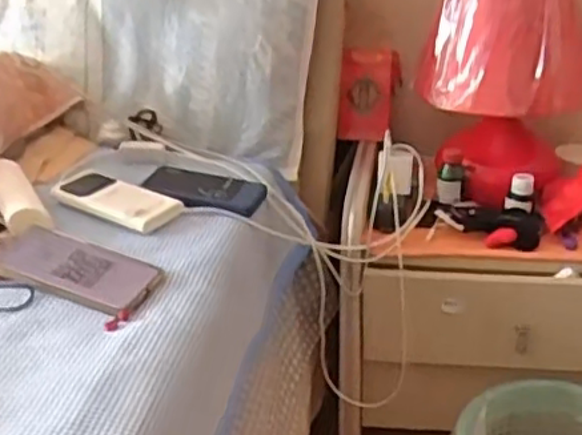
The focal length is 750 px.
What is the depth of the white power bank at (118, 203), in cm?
87.2
